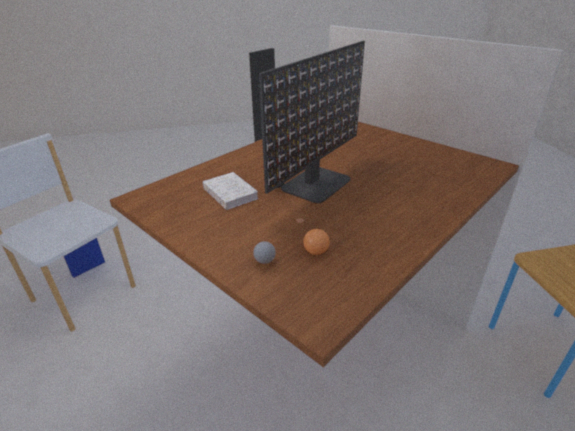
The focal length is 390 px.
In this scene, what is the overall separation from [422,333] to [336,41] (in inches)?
58.03

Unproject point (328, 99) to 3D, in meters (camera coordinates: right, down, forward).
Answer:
(0.131, -0.370, 1.248)

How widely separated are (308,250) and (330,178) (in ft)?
1.443

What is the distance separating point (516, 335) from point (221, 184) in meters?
1.654

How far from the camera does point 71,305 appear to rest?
84.67 inches

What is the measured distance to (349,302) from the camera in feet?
2.950

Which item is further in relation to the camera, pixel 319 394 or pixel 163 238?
pixel 319 394

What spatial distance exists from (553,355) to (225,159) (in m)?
1.765

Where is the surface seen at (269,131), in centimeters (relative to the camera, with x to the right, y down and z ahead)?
(-4.8, -22.6, 105.2)

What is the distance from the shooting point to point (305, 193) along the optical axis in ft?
4.267

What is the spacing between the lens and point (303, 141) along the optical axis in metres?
1.208

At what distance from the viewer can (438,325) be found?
2.004 m

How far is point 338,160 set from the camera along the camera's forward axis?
1.533 metres

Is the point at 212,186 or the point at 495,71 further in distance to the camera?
the point at 495,71

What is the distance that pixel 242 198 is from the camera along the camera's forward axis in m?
1.260

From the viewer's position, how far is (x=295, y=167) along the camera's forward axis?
3.995 feet

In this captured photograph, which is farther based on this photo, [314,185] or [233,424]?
[233,424]
